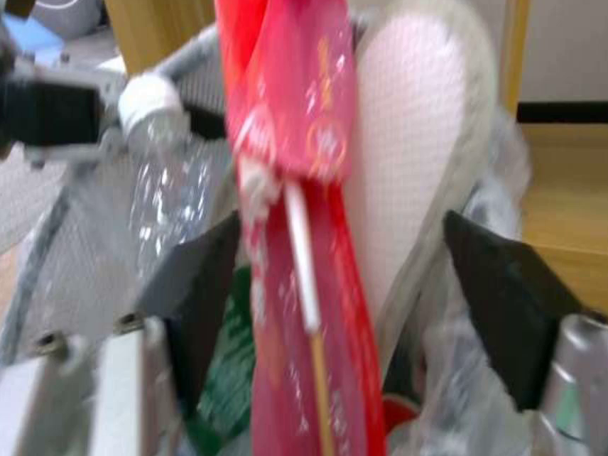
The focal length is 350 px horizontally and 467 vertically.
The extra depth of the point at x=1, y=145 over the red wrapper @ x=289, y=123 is 65 mm.
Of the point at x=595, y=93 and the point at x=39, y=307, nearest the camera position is the point at x=39, y=307.
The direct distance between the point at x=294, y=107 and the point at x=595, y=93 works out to 1141 mm.
